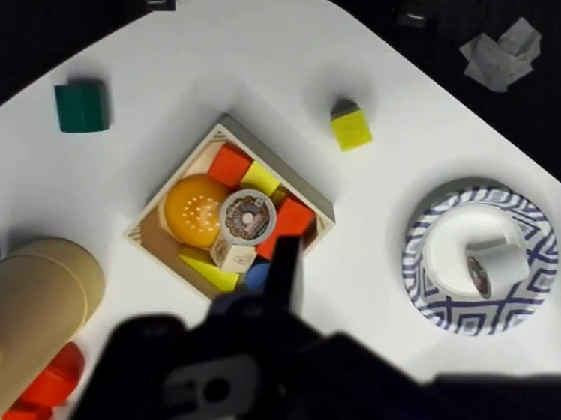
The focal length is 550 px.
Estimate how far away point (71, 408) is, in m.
0.570
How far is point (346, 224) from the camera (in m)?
0.549
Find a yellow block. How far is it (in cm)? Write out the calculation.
Position in the image: (196, 257)
Endpoints: (182, 247), (234, 286)
Span in the image = √((234 − 182)² + (286 − 247)²) = 65 px
Real span ≈ 6.2 cm
Distance from the camera = focal length × real span ÷ span in the image = 550 × 6.2 ÷ 65 = 52.5 cm
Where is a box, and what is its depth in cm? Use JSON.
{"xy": [149, 236], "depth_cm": 50.0}
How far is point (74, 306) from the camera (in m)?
0.494
